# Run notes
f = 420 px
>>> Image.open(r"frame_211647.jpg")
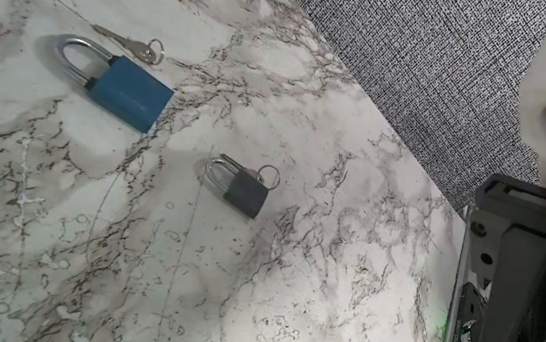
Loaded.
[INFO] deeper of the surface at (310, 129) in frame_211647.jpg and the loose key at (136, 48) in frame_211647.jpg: The surface at (310, 129) in frame_211647.jpg
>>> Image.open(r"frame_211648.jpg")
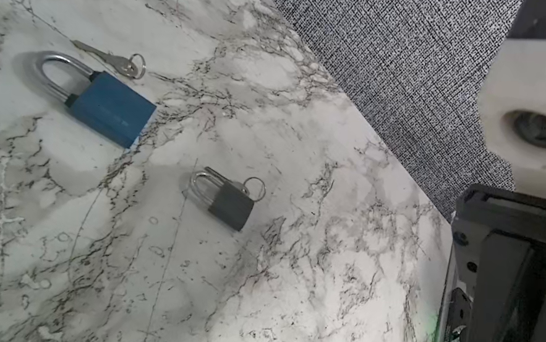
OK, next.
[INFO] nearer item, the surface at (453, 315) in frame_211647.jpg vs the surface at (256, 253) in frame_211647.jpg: The surface at (256, 253) in frame_211647.jpg
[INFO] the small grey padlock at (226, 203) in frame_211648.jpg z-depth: 35.8 cm
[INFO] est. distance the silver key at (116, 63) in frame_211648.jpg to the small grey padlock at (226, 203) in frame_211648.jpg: 13.4 cm
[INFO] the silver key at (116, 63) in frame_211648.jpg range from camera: 39.2 cm
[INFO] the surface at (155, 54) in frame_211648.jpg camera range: 42.6 cm
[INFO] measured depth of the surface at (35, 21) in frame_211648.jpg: 37.0 cm
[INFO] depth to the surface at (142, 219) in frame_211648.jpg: 31.9 cm
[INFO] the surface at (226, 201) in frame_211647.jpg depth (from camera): 35.3 cm
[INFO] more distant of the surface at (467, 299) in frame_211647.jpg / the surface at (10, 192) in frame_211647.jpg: The surface at (467, 299) in frame_211647.jpg
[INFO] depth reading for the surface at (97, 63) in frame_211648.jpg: 38.1 cm
